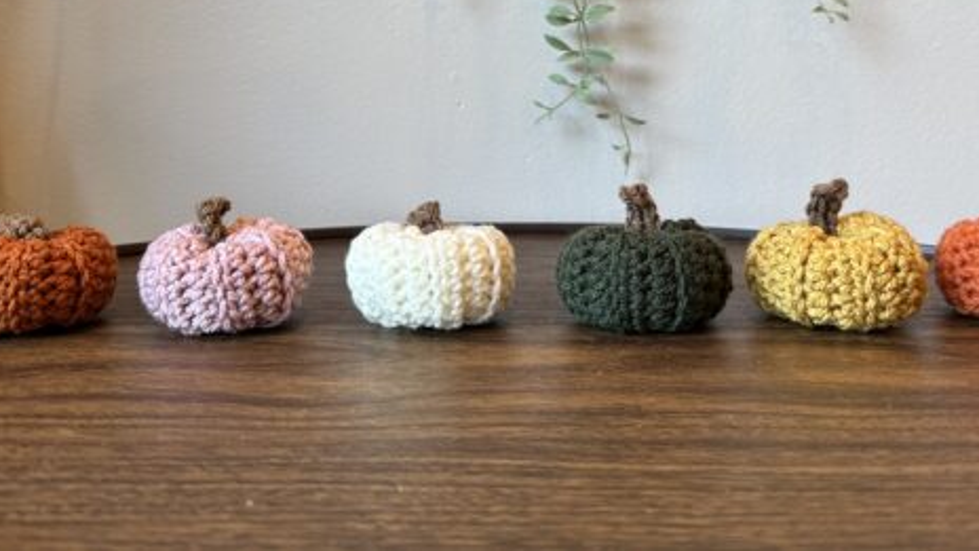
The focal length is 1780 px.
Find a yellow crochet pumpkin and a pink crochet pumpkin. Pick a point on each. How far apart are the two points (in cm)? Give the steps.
Yellow crochet pumpkin: at (836, 267), depth ≈ 71.8 cm
Pink crochet pumpkin: at (224, 273), depth ≈ 72.5 cm
Offset across the image ≈ 24.7 cm
Depth offset = 72.5 - 71.8 = 0.7 cm
Total distance = sqrt(offset across the image^2 + depth offset^2) = sqrt(24.7^2 + 0.7^2) = 24.7 cm
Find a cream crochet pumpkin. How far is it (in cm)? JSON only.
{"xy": [431, 273], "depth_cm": 72.3}
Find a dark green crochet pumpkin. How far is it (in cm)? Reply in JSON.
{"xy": [644, 273], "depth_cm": 72.1}
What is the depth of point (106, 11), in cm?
93.6
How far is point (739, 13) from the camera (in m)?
0.923
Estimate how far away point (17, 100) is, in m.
0.943
